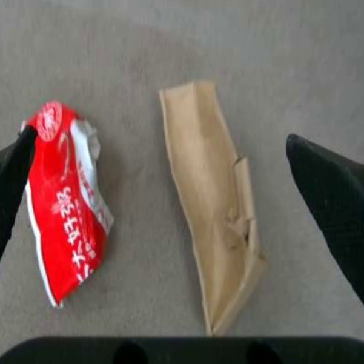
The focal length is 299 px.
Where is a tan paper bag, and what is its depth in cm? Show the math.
Pixel: (212, 197)
Opposite edges: (183, 213), (252, 198)
Apparent size = sqrt((252 - 183)**2 + (213 - 198)**2) = 71 px
Real size ~ 6.9 cm
Depth = focal length * real size / apparent size = 299 * 6.9 / 71 = 29.1 cm
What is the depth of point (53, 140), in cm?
32.5
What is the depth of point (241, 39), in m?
0.418
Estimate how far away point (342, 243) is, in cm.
9.1
